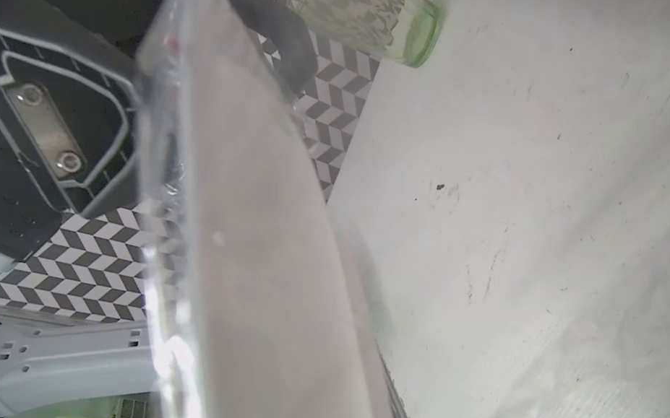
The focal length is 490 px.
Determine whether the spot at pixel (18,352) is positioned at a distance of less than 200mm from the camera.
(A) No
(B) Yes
A
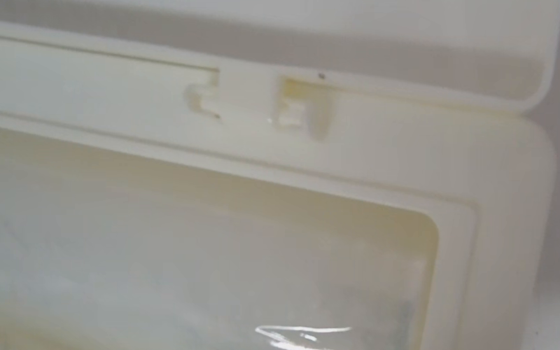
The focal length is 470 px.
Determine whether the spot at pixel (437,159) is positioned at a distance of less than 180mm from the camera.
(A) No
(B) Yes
B
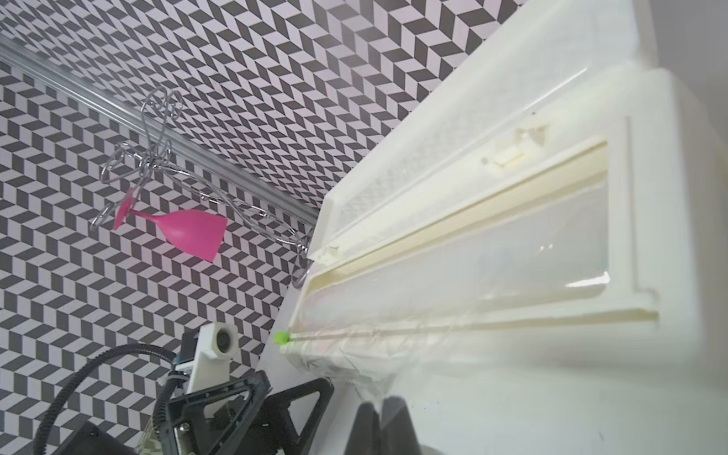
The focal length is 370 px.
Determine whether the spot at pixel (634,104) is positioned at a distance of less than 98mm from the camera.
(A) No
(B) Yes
A
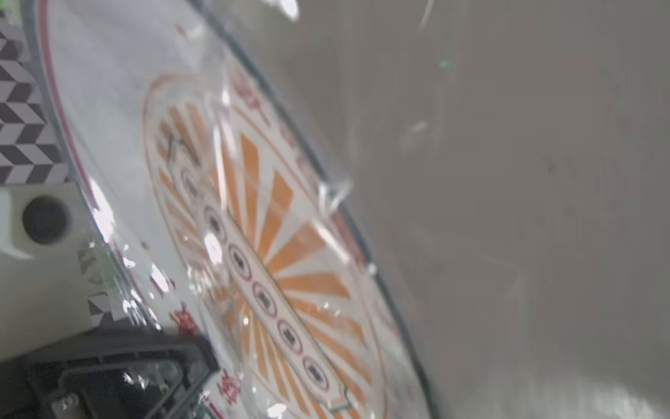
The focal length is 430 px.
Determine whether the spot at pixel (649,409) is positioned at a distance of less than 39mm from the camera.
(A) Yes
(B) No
B
